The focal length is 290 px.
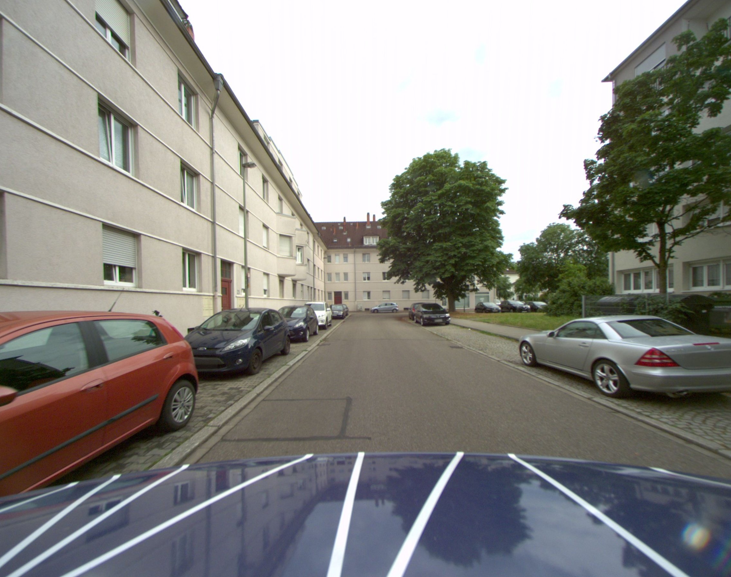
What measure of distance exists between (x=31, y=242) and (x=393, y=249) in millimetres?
25674

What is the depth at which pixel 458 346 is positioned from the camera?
11431mm

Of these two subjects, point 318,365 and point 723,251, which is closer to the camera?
point 318,365

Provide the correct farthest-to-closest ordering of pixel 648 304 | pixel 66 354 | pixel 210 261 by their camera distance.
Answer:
1. pixel 210 261
2. pixel 648 304
3. pixel 66 354

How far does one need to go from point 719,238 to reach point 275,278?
2269 cm

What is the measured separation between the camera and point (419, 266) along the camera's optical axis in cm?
2930

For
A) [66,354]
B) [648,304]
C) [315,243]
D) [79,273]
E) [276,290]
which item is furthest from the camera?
[315,243]

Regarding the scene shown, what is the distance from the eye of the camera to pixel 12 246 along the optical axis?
16.9 ft

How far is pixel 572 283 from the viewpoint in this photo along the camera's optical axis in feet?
64.5

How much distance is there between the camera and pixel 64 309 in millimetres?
5950

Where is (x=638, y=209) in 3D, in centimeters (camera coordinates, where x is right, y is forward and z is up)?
(916, 1012, 264)

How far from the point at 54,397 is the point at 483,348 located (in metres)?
10.9

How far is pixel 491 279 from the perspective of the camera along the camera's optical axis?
2809cm

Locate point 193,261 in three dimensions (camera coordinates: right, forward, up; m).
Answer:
(-6.50, 11.04, 1.00)

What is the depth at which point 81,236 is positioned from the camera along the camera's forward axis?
6.43m

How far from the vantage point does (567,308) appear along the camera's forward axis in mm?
18960

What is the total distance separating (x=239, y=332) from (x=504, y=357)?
7755 mm

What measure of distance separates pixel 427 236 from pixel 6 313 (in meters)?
29.5

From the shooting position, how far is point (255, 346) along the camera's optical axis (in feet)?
20.9

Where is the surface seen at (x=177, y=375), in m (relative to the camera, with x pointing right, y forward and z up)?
(-2.30, 3.49, -1.06)

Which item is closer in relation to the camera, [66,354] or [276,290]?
[66,354]

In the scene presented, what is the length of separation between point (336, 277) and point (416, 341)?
35816 millimetres

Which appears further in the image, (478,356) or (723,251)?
(723,251)
